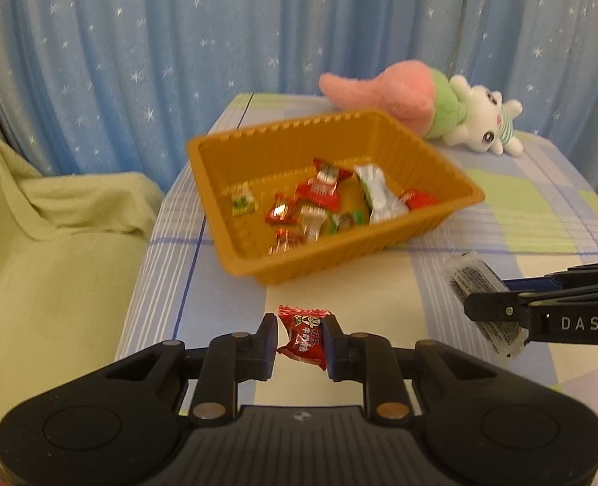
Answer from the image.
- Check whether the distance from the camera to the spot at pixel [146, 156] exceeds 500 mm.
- yes
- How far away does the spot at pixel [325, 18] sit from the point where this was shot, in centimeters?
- 54.2 cm
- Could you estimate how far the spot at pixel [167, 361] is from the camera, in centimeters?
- 8.0 cm
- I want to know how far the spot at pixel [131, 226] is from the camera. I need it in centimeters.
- 77.1 cm
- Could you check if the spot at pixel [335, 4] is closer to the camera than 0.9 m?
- yes
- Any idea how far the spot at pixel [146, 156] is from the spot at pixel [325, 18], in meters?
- 0.589 m
